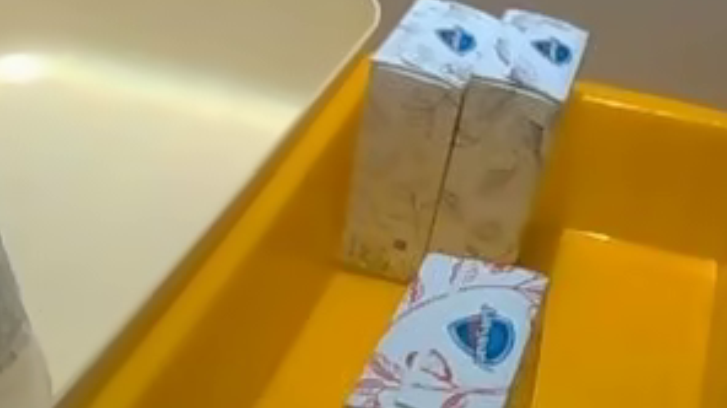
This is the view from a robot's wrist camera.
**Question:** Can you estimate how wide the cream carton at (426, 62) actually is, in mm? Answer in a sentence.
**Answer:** Measured across, the cream carton at (426, 62) comes to 34 mm.

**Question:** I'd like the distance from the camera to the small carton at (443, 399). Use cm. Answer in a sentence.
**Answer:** The small carton at (443, 399) sits 22.2 cm from the camera.

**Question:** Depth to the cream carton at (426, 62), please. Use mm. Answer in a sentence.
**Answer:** Relative to the camera, the cream carton at (426, 62) sits at a depth of 343 mm.

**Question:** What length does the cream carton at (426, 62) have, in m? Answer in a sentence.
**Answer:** The estimated length of the cream carton at (426, 62) is 0.112 m.

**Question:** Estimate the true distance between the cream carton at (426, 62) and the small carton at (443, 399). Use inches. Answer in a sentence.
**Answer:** The segment joining the cream carton at (426, 62) and the small carton at (443, 399) has a length of 6.3 in.

